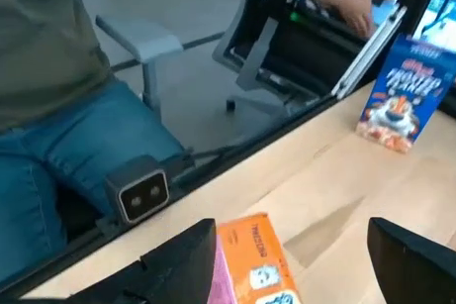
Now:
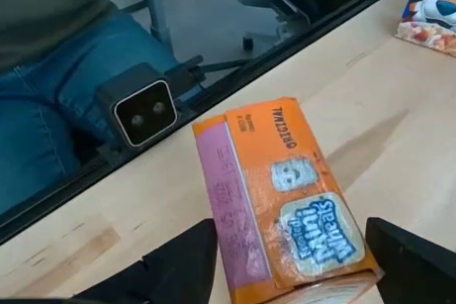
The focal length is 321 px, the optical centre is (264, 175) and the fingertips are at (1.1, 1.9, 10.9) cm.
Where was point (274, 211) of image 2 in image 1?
out of view
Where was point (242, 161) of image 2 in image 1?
[230, 266]
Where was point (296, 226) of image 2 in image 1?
out of view
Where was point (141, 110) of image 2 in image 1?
[141, 193]
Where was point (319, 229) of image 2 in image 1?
out of view
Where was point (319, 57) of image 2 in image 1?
[290, 148]
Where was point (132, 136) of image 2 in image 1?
[129, 214]
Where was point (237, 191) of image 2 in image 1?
[226, 289]
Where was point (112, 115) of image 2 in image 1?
[116, 198]
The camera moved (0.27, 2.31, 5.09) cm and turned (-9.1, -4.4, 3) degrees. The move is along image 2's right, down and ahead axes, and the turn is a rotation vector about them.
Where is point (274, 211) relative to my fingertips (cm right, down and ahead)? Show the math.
In image 1: out of view, so can't triangulate
Depth by eye ~ 9.6 cm
Right of the camera = (x - centre x) * depth / focal length = (274 - 264) * 9.6 / 321 = 0.3 cm
Down from the camera = (y - centre y) * depth / focal length = (211 - 175) * 9.6 / 321 = 1.1 cm
Offset = (right, down, depth) - fingertips = (0.3, 1.1, 9.6) - (1.1, 1.9, 10.9) = (-0.8, -0.8, -1.3) cm
Between the fingers? maybe
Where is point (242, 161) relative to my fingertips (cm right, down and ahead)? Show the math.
In image 1: (230, 266)
Lens distortion: small
Without the rotation = (230, 266) rotated by (9.1, 4.4, -3) degrees = (259, 214)
Disparity in y = 214 - 161 = 53 px
Pixels from centre = 214 - 175 = 39 px
Depth = (focal length * move down - pixels from centre * move ahead) / disparity = (321 * 2.31 - 39 * 5.09) / 53 = (741.51 - 198.51) / 53 = 543 / 53 = 10.2 cm
Right of the camera = (x - centre x) * depth / focal length = (242 - 264) * 10.2 / 321 = -0.7 cm
Down from the camera = (y - centre y) * depth / focal length = (161 - 175) * 10.2 / 321 = -0.4 cm
Offset = (right, down, depth) - fingertips = (-0.7, -0.4, 10.2) - (1.1, 1.9, 10.9) = (-1.8, -2.3, -0.7) cm
Between the fingers? no
